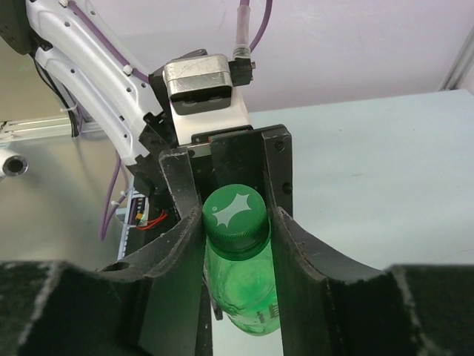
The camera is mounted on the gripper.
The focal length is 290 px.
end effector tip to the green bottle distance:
3.3 centimeters
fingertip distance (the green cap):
2.0 centimeters
